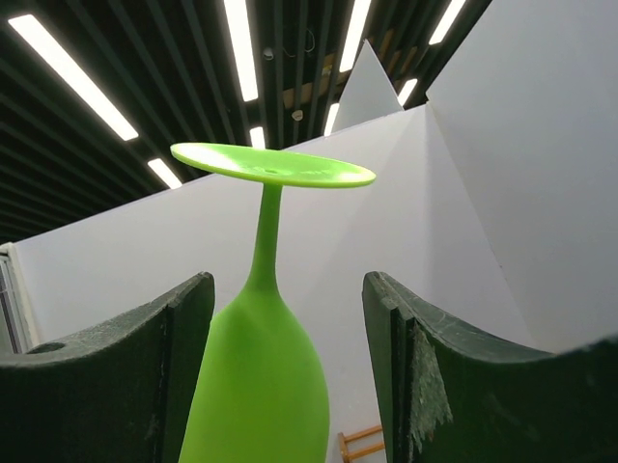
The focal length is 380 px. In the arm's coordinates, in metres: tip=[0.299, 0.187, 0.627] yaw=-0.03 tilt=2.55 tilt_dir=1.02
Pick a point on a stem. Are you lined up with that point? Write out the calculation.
Stem: pixel (263, 277)
Going straight down, the gripper lands at: (289, 277)
Gap right in the image ≈ -0.010 m
Gap up in the image ≈ 0.005 m
Image right, in the arm's axes = (cos(yaw), sin(yaw)) = (cos(-0.03), sin(-0.03)) = (1.000, -0.030)
Image up, in the arm's axes = (-sin(yaw), cos(yaw)) = (0.030, 1.000)
Move = gap right × image right + gap up × image up = -0.010 × (1.000, -0.030) + 0.005 × (0.030, 1.000) = (-0.010, 0.005) m
New position = tip + move = (0.299, 0.187) + (-0.010, 0.005) = (0.289, 0.192) m
Distance to move = √((-0.010)² + 0.005²) = 0.011 m
Lined up (within 0.02 m)? 0.011 < 0.02, so yes
